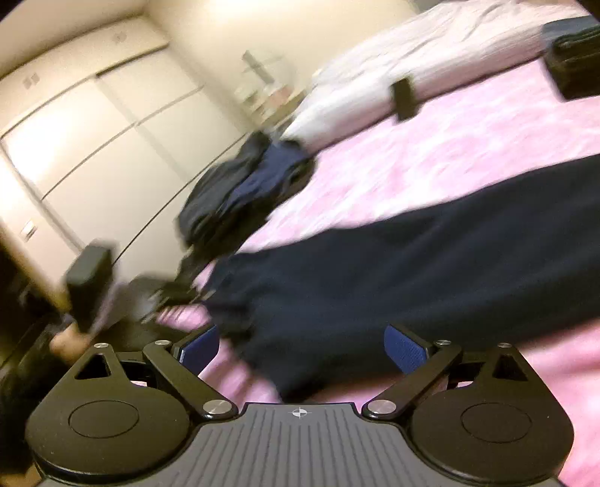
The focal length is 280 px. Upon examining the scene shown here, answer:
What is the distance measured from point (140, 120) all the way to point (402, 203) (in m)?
2.083

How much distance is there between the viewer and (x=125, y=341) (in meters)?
0.221

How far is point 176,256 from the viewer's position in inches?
67.53

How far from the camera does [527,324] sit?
0.456ft

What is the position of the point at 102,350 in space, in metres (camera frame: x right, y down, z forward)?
(-0.064, 0.030, 0.073)

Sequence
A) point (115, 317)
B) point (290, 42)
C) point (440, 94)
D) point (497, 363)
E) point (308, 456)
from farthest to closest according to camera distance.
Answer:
point (290, 42), point (440, 94), point (115, 317), point (497, 363), point (308, 456)

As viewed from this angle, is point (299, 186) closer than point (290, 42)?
Yes

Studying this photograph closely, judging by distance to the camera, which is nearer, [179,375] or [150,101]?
[179,375]

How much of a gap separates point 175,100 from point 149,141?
1.639 ft

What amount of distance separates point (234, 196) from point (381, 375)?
0.649 metres

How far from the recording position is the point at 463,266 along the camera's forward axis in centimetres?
21.5

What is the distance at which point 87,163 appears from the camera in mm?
1370

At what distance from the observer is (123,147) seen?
61.63 inches

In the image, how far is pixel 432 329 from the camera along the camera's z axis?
179mm

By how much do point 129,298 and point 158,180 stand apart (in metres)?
1.744

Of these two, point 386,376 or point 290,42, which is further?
point 290,42

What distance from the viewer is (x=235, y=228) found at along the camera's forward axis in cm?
73.8

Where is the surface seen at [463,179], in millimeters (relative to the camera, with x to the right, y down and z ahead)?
(229, -112, 324)

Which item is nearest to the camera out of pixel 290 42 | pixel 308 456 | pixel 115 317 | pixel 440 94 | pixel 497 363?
pixel 308 456

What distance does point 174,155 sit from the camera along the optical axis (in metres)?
1.833

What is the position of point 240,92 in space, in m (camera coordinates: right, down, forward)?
(-0.490, -1.481, 2.117)

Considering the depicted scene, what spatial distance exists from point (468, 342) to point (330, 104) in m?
0.836

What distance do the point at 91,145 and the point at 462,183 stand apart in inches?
80.52
